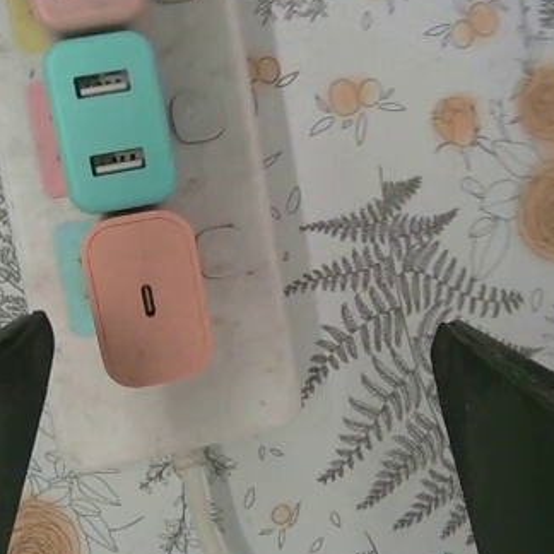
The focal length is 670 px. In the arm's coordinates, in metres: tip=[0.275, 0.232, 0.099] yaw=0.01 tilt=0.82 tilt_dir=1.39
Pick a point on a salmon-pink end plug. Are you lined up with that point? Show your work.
Salmon-pink end plug: pixel (146, 298)
Going straight down, the gripper lands at: (204, 295)
Offset right in the image ~ -0.020 m
Offset up in the image ~ 0.006 m
Image right, in the arm's axes = (cos(yaw), sin(yaw)) = (cos(0.01), sin(0.01)) = (1.000, 0.010)
Image up, in the arm's axes = (-sin(yaw), cos(yaw)) = (-0.010, 1.000)
Move = offset right * image right + offset up * image up = -0.020 * (1.000, 0.010) + 0.006 * (-0.010, 1.000) = (-0.020, 0.006) m
Goal = tip + move = (0.275, 0.232) + (-0.020, 0.006) = (0.255, 0.238) m
Distance to move = sqrt((-0.020)**2 + 0.006**2) = 0.021 m
Lined up (within 0.02 m)? 0.021 >= 0.02, so no
